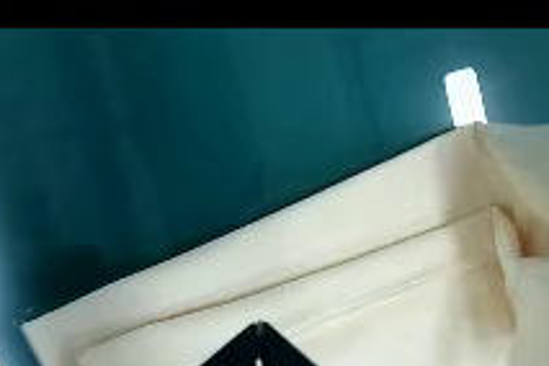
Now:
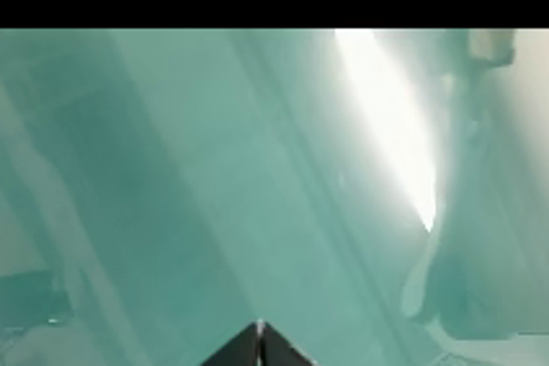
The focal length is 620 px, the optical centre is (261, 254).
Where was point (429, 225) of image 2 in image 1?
out of view
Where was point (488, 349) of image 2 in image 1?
out of view
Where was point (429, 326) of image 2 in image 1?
out of view
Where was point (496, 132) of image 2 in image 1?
out of view
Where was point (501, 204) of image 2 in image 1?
out of view
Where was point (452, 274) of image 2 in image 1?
out of view
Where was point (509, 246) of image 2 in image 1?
out of view
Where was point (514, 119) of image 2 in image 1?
out of view
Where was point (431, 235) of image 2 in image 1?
out of view
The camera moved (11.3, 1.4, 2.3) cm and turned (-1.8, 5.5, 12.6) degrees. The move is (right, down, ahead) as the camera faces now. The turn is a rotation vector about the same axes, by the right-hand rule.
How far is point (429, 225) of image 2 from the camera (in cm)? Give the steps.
In image 1: out of view, so can't triangulate
Estimated depth ≈ 52.7 cm
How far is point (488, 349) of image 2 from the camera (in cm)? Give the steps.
In image 1: out of view, so can't triangulate
Estimated depth ≈ 55.4 cm
